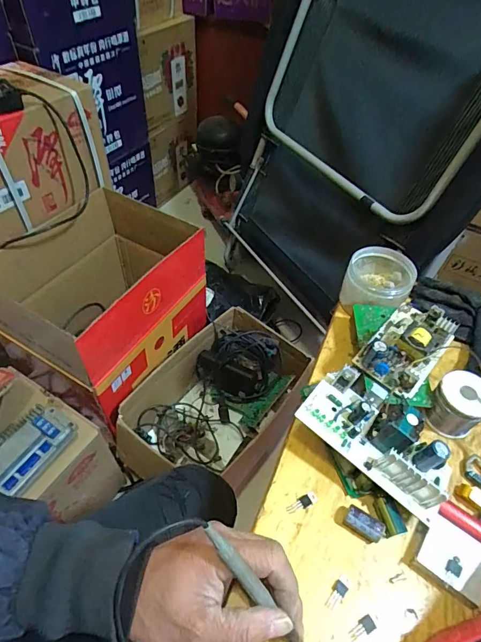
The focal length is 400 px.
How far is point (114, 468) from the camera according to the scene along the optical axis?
2.555 feet

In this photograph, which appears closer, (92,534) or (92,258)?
(92,534)

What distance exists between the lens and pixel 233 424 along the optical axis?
96.9 cm

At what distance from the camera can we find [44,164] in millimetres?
770

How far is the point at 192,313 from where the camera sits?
0.983 metres

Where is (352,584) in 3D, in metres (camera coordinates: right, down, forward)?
(0.094, 0.220, 0.331)

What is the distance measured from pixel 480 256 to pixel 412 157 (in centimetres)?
54.3

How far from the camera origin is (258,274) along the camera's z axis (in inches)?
47.77

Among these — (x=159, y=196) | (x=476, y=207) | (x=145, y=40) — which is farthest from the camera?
(x=159, y=196)

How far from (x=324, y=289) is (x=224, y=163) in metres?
0.556

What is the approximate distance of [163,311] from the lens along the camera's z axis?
841 mm

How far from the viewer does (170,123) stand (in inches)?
54.12

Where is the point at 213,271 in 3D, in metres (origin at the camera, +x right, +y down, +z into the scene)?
(-0.088, -0.162, 1.311)

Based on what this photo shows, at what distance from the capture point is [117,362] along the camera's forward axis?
2.517 feet

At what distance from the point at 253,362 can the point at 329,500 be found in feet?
1.956

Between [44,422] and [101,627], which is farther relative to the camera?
[44,422]

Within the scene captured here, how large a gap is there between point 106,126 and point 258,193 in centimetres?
50.7

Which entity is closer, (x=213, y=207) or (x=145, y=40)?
(x=145, y=40)

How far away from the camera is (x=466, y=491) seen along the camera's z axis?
0.376 meters

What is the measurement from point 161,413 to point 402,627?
68.6cm

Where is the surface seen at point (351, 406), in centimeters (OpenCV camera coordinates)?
(10.9, 8.4, 39.1)

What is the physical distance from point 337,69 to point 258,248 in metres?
0.466

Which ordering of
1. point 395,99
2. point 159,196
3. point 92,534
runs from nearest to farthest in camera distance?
1. point 92,534
2. point 395,99
3. point 159,196
